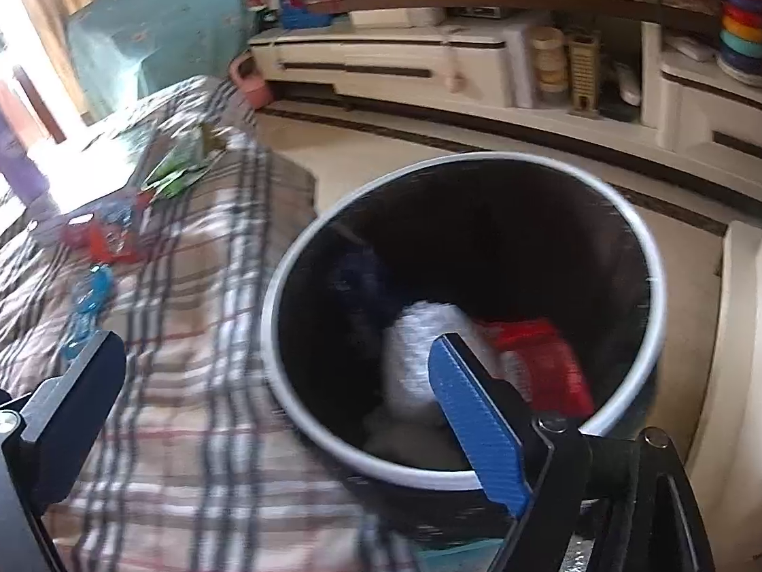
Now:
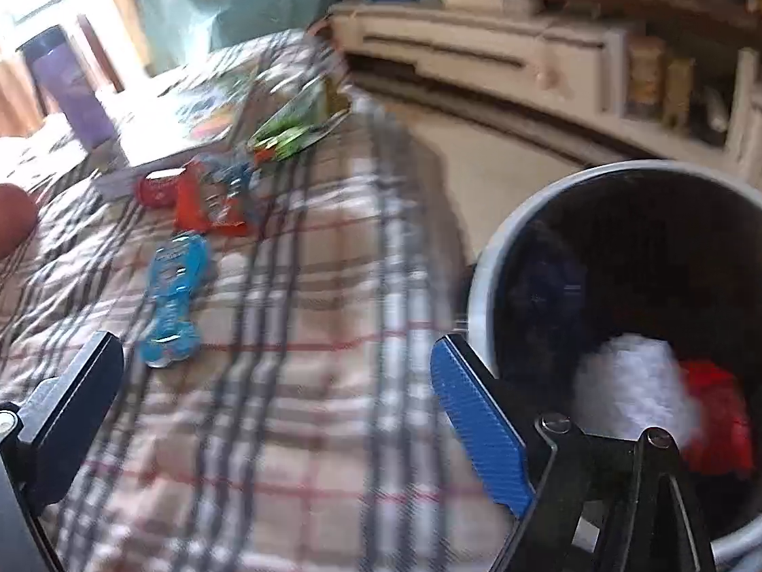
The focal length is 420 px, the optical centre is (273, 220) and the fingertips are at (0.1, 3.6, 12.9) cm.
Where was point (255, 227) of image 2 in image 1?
[144, 254]
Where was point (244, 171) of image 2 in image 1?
[132, 212]
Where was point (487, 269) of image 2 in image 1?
[286, 264]
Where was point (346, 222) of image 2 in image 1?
[206, 241]
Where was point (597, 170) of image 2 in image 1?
[407, 169]
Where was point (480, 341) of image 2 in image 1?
[270, 315]
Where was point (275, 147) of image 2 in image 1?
[156, 190]
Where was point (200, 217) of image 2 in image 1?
[107, 251]
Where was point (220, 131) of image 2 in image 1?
[126, 178]
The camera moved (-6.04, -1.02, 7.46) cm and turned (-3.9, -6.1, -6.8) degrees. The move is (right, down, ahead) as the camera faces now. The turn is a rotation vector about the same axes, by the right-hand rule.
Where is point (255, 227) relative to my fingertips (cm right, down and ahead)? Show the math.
In image 1: (144, 254)
Lens distortion: too large to triangulate
Estimated depth: about 27.6 cm
Right of the camera = (x - centre x) * depth / focal length = (255 - 273) * 27.6 / 420 = -1.2 cm
Down from the camera = (y - centre y) * depth / focal length = (227 - 220) * 27.6 / 420 = 0.5 cm
Offset = (right, down, depth) - fingertips = (-1.2, 0.5, 27.6) - (0.1, 3.6, 12.9) = (-1.3, -3.1, 14.7) cm
Would the fingertips close on that exact spot? no
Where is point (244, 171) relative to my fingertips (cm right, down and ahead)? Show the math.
In image 1: (132, 212)
Lens distortion: too large to triangulate
Estimated depth: about 27.7 cm
Right of the camera = (x - centre x) * depth / focal length = (244 - 273) * 27.7 / 420 = -1.9 cm
Down from the camera = (y - centre y) * depth / focal length = (171 - 220) * 27.7 / 420 = -3.2 cm
Offset = (right, down, depth) - fingertips = (-1.9, -3.2, 27.7) - (0.1, 3.6, 12.9) = (-2.0, -6.8, 14.8) cm
Would the fingertips close on that exact spot? no
